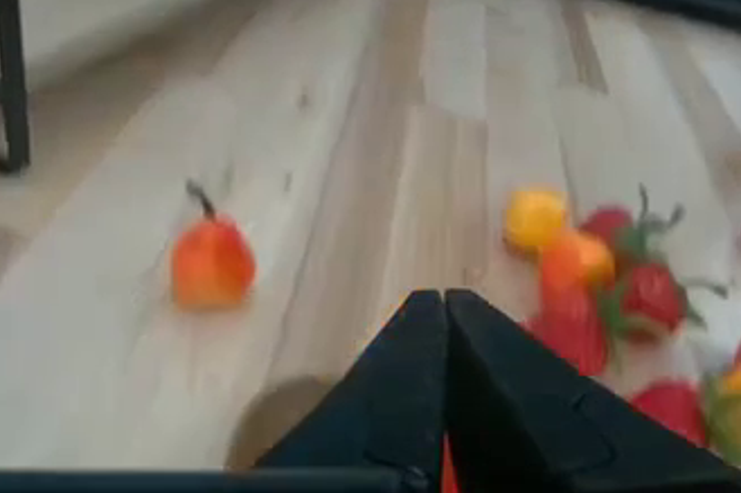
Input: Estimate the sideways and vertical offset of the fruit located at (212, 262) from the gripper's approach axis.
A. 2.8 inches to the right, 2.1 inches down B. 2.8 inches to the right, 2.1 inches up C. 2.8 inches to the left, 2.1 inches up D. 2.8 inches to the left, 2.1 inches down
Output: D
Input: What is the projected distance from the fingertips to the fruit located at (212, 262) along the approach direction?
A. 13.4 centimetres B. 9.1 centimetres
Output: A
